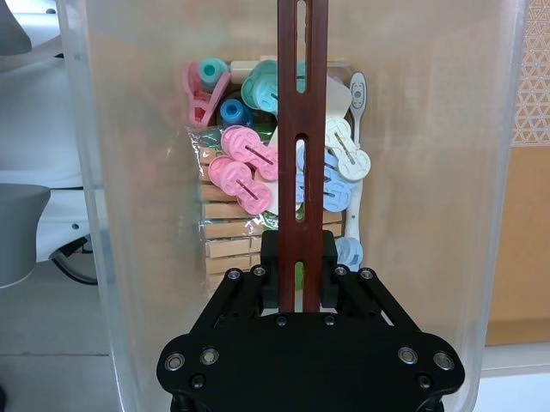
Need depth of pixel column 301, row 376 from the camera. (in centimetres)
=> 10.4 centimetres
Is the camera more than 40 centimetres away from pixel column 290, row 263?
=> no
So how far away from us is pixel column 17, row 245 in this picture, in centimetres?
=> 29.0 centimetres
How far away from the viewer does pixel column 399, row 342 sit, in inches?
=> 4.5 inches
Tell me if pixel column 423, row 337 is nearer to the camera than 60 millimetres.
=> no
